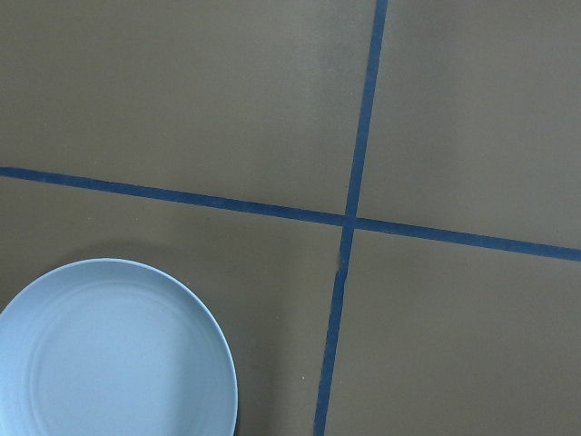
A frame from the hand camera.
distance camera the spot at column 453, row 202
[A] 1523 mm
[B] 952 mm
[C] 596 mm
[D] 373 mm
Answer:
[D] 373 mm
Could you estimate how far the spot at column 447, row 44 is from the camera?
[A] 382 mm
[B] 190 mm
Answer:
[A] 382 mm
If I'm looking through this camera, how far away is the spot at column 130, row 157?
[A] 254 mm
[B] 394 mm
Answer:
[B] 394 mm
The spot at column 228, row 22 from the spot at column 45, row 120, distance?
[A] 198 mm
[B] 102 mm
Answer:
[A] 198 mm
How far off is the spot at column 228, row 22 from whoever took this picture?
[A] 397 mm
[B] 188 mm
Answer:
[A] 397 mm
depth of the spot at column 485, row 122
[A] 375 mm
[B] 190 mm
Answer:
[A] 375 mm
